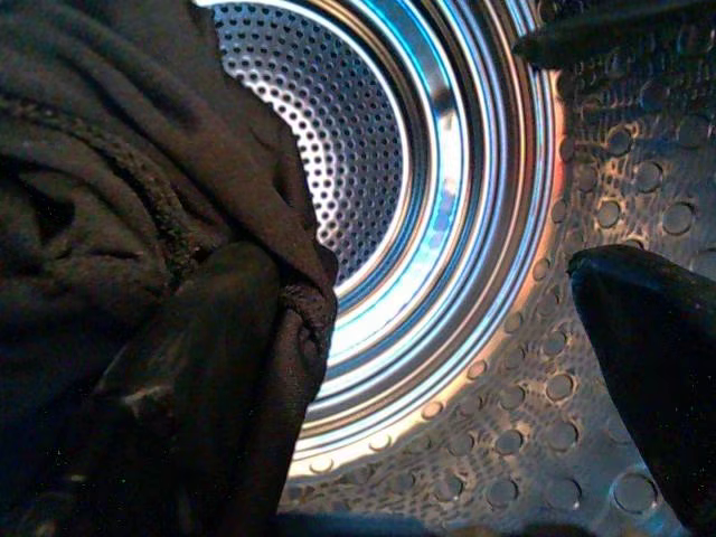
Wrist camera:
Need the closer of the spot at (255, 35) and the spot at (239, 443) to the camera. spot at (239, 443)
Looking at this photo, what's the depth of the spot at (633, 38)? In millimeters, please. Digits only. 343
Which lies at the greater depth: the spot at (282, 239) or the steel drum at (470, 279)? steel drum at (470, 279)
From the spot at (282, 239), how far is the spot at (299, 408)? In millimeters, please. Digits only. 35
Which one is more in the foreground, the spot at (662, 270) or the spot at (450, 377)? spot at (662, 270)
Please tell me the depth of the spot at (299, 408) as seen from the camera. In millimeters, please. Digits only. 88
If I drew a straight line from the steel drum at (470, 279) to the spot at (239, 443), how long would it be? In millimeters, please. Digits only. 452
